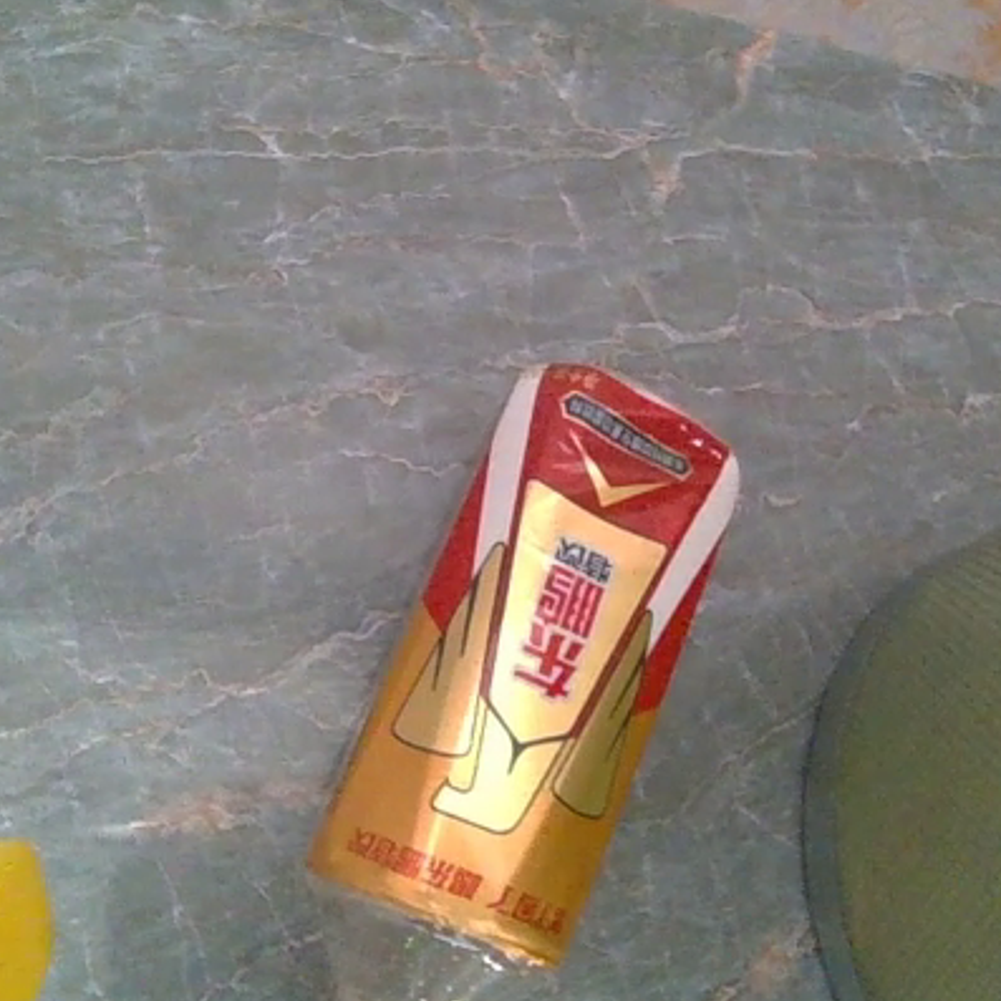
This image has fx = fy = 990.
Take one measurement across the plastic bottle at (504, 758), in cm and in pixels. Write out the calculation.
Physical size ≈ 6.2 cm
Edges: (373, 704), (618, 806)
Apparent size = √((618 - 373)² + (806 - 704)²) = 265 px
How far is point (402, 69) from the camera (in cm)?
34.5
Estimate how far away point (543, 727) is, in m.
0.220
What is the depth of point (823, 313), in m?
0.357
